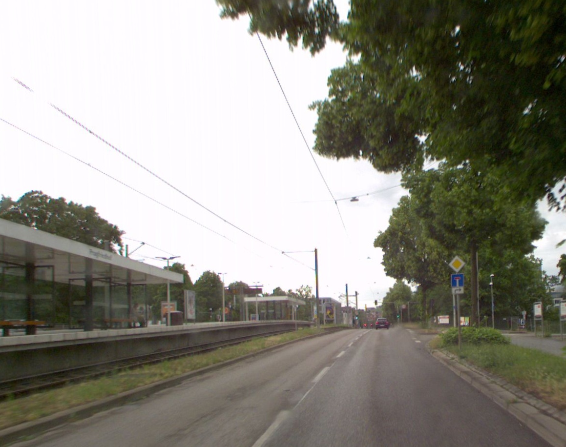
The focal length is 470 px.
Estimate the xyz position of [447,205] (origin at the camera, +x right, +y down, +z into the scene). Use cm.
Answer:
(565, -64, 1573)

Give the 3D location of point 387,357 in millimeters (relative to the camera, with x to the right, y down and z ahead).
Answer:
(3464, 4332, 14817)

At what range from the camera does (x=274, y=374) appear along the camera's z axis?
11.9 metres

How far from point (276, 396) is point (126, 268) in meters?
12.6

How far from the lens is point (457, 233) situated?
16918mm

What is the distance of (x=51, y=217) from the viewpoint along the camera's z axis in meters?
56.5

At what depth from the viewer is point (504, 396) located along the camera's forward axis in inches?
264

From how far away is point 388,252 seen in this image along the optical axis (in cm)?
3841

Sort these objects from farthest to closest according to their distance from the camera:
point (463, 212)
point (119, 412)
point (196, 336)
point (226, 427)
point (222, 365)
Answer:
1. point (196, 336)
2. point (463, 212)
3. point (222, 365)
4. point (119, 412)
5. point (226, 427)

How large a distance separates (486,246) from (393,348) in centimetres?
577

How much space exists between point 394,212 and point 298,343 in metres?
17.4

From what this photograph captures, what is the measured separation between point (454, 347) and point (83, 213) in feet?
166

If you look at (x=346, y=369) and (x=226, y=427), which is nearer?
(x=226, y=427)

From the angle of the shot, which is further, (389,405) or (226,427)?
(389,405)

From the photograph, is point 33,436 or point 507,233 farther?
point 507,233

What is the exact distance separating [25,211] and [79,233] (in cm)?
550

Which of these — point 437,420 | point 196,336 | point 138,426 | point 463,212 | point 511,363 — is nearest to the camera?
point 437,420

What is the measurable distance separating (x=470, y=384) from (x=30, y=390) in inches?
345

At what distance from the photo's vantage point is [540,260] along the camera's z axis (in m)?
60.4

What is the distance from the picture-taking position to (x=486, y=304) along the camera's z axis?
52.9 m

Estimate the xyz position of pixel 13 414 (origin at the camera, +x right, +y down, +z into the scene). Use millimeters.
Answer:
(-3759, 2717, 7165)

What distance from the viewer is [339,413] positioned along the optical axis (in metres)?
6.68

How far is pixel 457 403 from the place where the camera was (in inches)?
271
